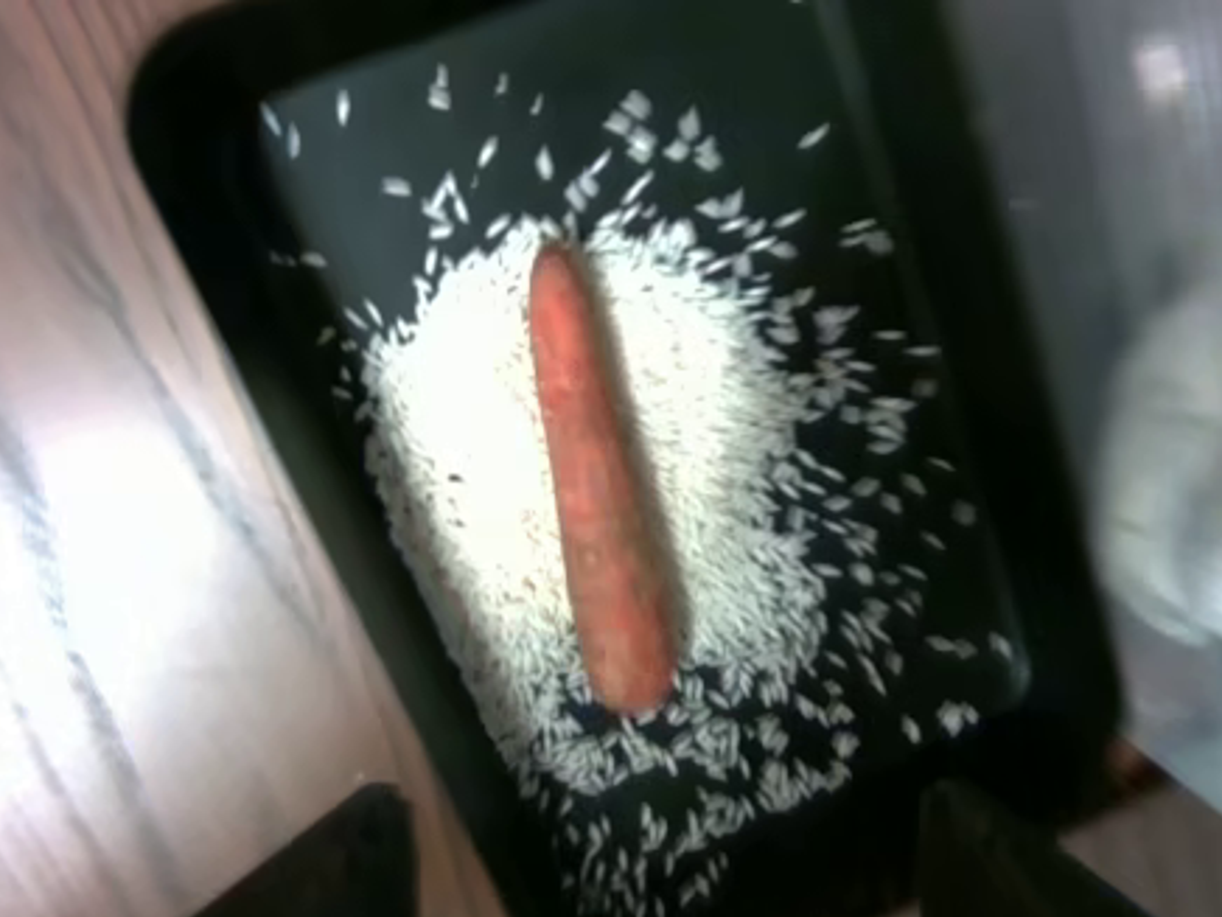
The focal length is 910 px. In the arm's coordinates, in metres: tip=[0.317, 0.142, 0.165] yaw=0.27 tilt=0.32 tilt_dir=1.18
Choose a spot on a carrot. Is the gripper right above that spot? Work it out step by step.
Carrot: at (609, 565)
Where the gripper would land: (535, 502)
Error right in the image ≈ 0.018 m
Error up in the image ≈ -0.012 m
Image right, in the arm's axes = (cos(yaw), sin(yaw)) = (cos(0.27), sin(0.27)) = (0.964, 0.267)
Image up, in the arm's axes = (-sin(yaw), cos(yaw)) = (-0.267, 0.964)
Move = error right × image right + error up × image up = 0.018 × (0.964, 0.267) + (-0.012) × (-0.267, 0.964) = (0.021, -0.007) m
Target = tip + move = (0.317, 0.142) + (0.021, -0.007) = (0.338, 0.135) m
Length of the move = √(0.021² + (-0.007)²) = 0.022 m
Lined up (within 0.02 m)? 0.022 ≥ 0.02, so no
